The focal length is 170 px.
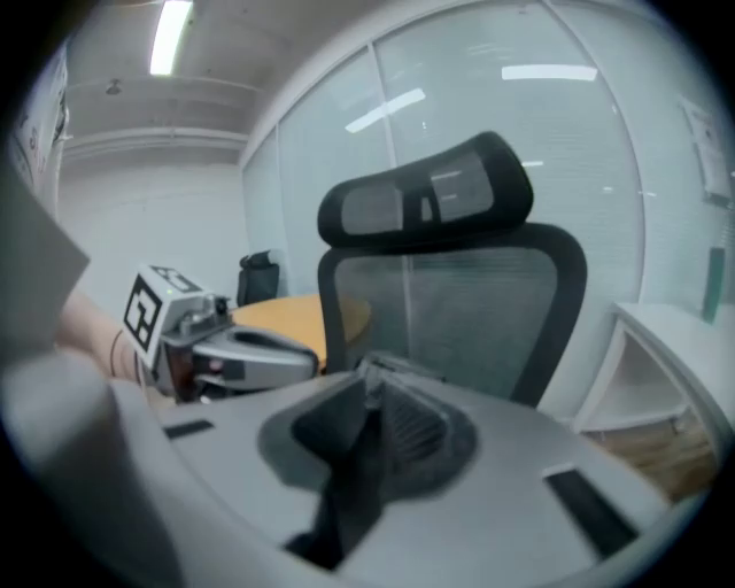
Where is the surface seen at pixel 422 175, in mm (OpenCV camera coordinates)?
(89, -199, 262)

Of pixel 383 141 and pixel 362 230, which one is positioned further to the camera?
pixel 383 141

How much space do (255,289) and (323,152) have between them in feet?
4.540

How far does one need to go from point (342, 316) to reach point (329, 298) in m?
0.059

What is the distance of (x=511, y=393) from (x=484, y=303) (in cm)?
15.7

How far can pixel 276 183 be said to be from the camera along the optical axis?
1.285 m

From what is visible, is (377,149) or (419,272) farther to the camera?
(377,149)

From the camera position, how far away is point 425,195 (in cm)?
25.7

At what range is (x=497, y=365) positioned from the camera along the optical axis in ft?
0.764

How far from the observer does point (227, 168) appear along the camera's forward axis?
162.5cm

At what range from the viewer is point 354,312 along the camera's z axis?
0.418m

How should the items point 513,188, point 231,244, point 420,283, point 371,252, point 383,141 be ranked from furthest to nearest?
point 231,244 > point 383,141 > point 371,252 > point 420,283 > point 513,188

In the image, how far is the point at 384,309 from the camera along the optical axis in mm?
370

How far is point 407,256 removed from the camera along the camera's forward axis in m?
0.322

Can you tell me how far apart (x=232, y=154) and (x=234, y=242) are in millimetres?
1273

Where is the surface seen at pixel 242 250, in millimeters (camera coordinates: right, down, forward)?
(-1682, -516, 1956)

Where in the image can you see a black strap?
(343, 493)

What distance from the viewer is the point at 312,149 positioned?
0.964 meters
